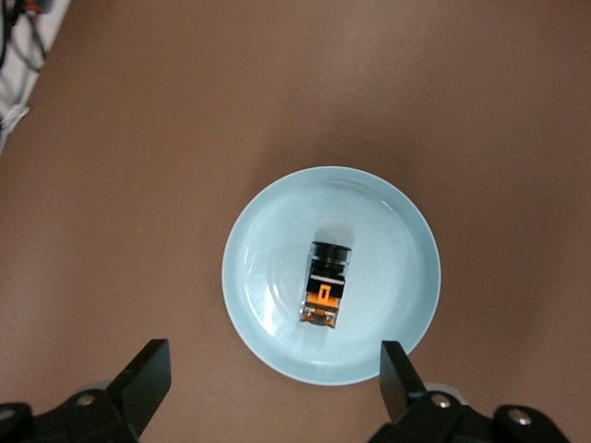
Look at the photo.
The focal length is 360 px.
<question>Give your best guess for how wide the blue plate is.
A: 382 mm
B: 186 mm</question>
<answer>B: 186 mm</answer>
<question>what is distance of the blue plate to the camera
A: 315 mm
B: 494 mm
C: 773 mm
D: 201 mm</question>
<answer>A: 315 mm</answer>
